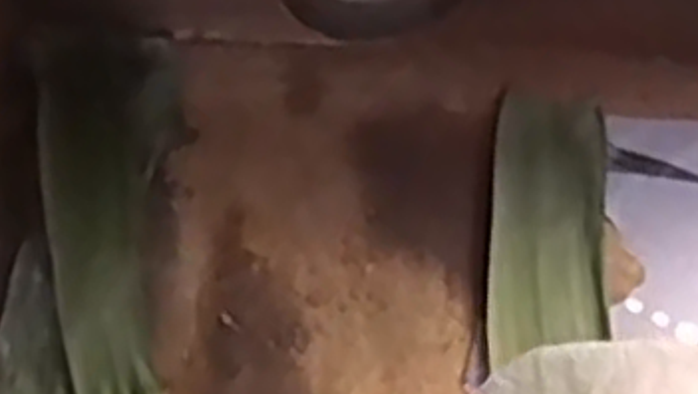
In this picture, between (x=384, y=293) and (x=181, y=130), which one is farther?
(x=181, y=130)

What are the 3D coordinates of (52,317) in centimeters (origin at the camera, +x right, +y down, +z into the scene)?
(-15.2, 6.2, 62.6)

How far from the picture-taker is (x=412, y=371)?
63.9 centimetres

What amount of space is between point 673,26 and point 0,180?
16.84 inches

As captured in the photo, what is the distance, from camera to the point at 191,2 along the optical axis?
0.760 metres

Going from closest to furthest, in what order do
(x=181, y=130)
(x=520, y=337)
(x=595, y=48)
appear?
(x=520, y=337) → (x=181, y=130) → (x=595, y=48)

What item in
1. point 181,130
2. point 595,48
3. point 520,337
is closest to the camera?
point 520,337

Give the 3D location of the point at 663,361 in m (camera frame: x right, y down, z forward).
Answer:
(0.109, 0.057, 0.433)

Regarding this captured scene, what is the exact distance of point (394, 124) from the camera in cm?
73.5

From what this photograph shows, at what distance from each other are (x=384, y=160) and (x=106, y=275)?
0.582 ft

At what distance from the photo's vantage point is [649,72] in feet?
2.712

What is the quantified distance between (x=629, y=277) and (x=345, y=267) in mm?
157

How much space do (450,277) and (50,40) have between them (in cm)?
28.2

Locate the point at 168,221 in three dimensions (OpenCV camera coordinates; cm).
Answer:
(-10.0, 1.4, 67.9)

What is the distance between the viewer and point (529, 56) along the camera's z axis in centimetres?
83.8

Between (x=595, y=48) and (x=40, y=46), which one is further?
(x=595, y=48)

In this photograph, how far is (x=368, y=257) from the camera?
2.221 ft

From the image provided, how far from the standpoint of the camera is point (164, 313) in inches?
25.26

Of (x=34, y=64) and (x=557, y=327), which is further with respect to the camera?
(x=34, y=64)

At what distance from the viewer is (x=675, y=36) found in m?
0.804

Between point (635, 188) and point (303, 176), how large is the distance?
0.193 meters

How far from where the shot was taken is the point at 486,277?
0.679 m

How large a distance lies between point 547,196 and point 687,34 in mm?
171
